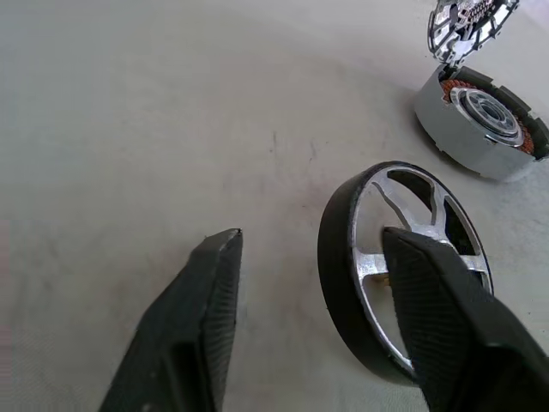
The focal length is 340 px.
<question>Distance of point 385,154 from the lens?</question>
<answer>roughly 19.8 cm</answer>
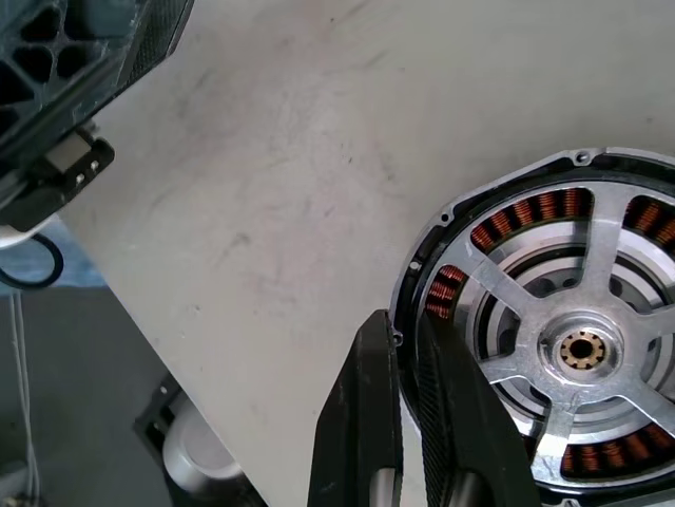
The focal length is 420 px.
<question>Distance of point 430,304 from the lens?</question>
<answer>roughly 9.6 cm</answer>
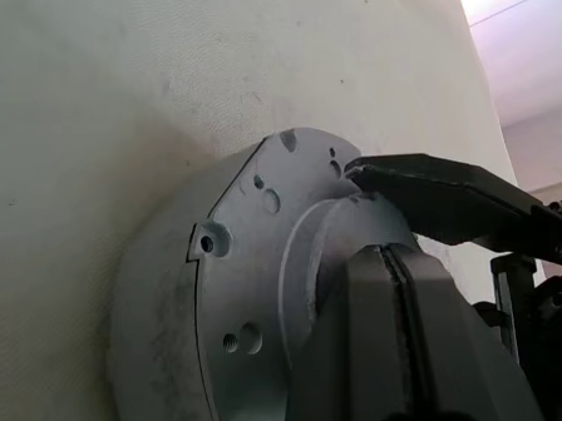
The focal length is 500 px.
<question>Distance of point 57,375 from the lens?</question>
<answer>roughly 9.0 cm</answer>
